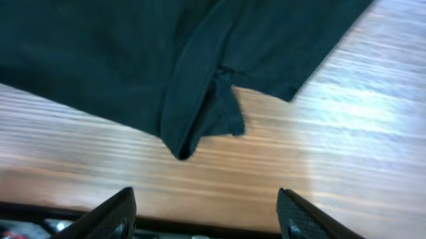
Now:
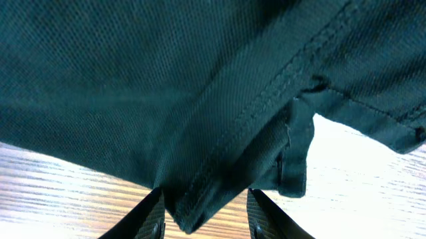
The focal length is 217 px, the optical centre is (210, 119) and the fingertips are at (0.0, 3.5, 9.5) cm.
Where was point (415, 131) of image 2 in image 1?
[288, 88]
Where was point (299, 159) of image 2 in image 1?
[235, 112]
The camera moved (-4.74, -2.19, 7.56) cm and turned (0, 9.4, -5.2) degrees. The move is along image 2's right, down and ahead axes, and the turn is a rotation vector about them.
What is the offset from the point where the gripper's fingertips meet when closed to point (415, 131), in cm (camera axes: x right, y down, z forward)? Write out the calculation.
In image 1: (288, 88)
Lens distortion: small
Corrected for the turn = (288, 88) rotated by (0, -9.4, 5.2) degrees = (252, 95)
Shift in x = 252 - 415 = -163 px
Pixels from centre = 252 - 210 = 42 px
Depth = (focal length * move right - pixels from centre * move ahead) / shift = (217 * (-4.74) - 42 * 7.56) / (-163) = (-1028.58 - 317.52) / (-163) = -1346.1 / (-163) = 8.3 cm
Right of the camera = (x - centre x) * depth / focal length = (415 - 210) * 8.3 / 217 = 7.8 cm
Down from the camera = (y - centre y) * depth / focal length = (131 - 119) * 8.3 / 217 = 0.5 cm
Offset = (right, down, depth) - fingertips = (7.8, 0.5, 8.3) - (0.0, 3.5, 9.5) = (7.8, -3.0, -1.2) cm
Between the fingers? no
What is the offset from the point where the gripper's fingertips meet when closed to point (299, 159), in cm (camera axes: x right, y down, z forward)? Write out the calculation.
In image 1: (235, 112)
Lens distortion: small
Corrected for the turn = (235, 112) rotated by (0, -9.4, 5.2) degrees = (200, 113)
Shift in x = 200 - 299 = -99 px
Pixels from centre = 200 - 210 = -10 px
Depth = (focal length * move right - pixels from centre * move ahead) / shift = (217 * (-4.74) - (-10) * 7.56) / (-99) = (-1028.58 - (-75.6)) / (-99) = -952.98 / (-99) = 9.6 cm
Right of the camera = (x - centre x) * depth / focal length = (299 - 210) * 9.6 / 217 = 3.9 cm
Down from the camera = (y - centre y) * depth / focal length = (159 - 119) * 9.6 / 217 = 1.8 cm
Offset = (right, down, depth) - fingertips = (3.9, 1.8, 9.6) - (0.0, 3.5, 9.5) = (3.9, -1.7, 0.1) cm
Between the fingers? maybe
